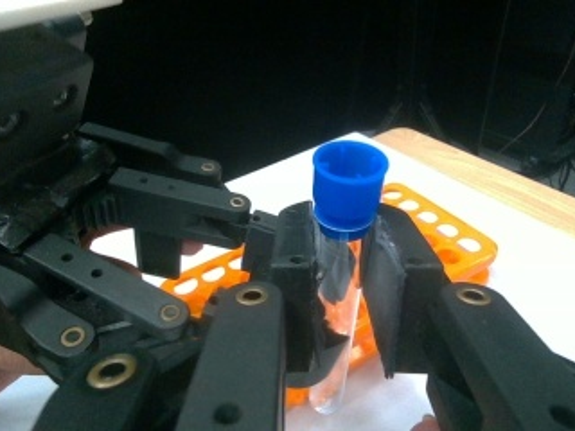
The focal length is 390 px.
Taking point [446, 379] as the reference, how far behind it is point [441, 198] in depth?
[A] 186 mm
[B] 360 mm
B
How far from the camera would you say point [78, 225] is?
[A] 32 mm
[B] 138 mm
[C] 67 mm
B
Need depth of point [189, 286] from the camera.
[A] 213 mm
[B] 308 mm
B
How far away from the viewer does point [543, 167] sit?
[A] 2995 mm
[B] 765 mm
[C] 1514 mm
C
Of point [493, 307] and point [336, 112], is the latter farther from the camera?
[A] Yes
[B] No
A
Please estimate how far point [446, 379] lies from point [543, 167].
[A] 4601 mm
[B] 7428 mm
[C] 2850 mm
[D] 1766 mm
D
